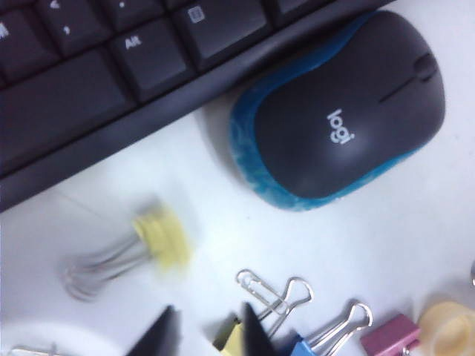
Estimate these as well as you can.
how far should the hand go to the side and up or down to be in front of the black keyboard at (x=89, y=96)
4.1 cm to the left, 4.9 cm up

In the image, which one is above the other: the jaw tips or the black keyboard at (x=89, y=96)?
the black keyboard at (x=89, y=96)

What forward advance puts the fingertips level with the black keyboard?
4.3 cm

